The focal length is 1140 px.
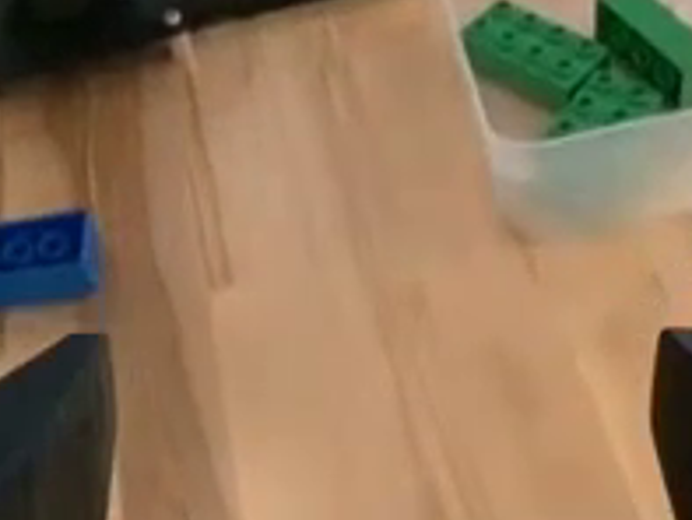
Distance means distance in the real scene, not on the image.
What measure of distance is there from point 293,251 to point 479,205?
83mm

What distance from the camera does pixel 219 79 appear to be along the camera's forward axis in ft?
1.868

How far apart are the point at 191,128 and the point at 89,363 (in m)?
0.460

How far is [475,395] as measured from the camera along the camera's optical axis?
44.1 cm

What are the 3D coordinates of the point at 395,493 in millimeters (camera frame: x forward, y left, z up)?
(420, -17, -83)

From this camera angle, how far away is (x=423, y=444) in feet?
1.413

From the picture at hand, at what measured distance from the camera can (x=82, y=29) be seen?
0.574 m

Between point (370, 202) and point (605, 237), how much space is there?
102 mm

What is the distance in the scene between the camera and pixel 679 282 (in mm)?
461

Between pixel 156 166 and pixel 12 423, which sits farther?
pixel 156 166

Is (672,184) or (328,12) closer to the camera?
(672,184)

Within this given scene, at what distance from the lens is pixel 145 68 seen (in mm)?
582

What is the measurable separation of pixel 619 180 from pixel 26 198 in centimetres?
27.3

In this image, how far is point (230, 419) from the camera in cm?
44.7

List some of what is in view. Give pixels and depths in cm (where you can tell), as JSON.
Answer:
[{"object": "clear tray", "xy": [602, 57]}, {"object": "blue brick", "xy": [15, 258], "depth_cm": 48.7}]

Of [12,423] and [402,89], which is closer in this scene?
[12,423]

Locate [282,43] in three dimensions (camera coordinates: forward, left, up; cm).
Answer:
(58.0, 3.3, 11.2)

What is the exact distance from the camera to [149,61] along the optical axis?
1.918 ft
